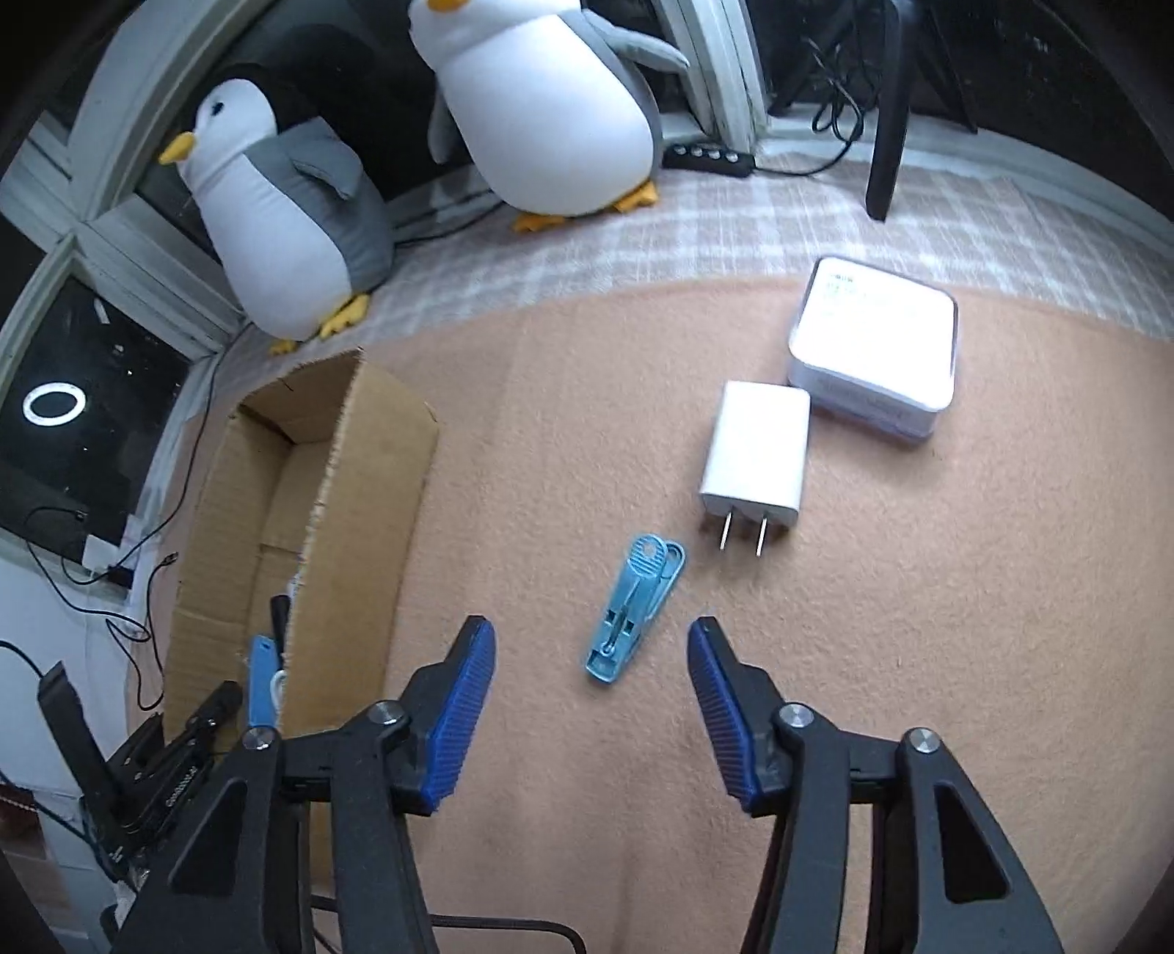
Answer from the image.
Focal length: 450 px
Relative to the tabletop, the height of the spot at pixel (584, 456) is 0.0 centimetres.
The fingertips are 3.9 centimetres off the tabletop.
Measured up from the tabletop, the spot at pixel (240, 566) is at 1.7 centimetres.
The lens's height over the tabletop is 16.5 centimetres.
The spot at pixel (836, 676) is 0.0 centimetres above the tabletop.
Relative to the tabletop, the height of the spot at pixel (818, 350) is 2.5 centimetres.
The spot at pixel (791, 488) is 2.3 centimetres above the tabletop.
